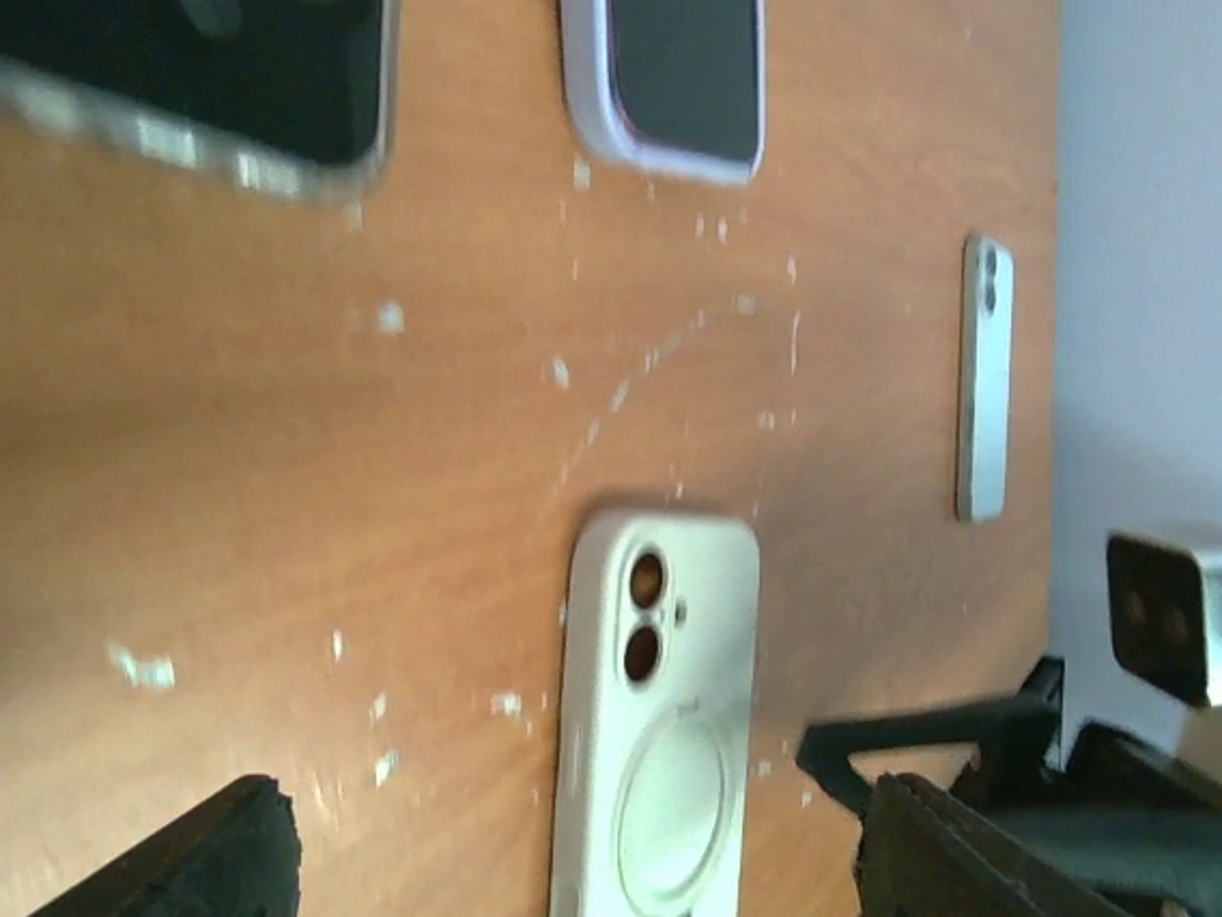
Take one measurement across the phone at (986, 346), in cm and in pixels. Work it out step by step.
Real size: about 14.6 cm
Endpoints: (980, 520), (990, 238)
Size in pixels = sqrt((990 - 980)^2 + (520 - 238)^2) = 282 px
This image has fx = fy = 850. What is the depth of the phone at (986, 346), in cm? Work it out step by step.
Depth = focal length * real size / size in pixels = 850 * 14.6 / 282 = 44.0 cm
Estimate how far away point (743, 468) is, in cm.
25.8
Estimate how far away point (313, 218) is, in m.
0.141
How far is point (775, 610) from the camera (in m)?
0.281
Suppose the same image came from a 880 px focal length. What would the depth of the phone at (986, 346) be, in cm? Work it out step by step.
Depth = focal length * real size / size in pixels = 880 * 14.6 / 282 = 45.6 cm
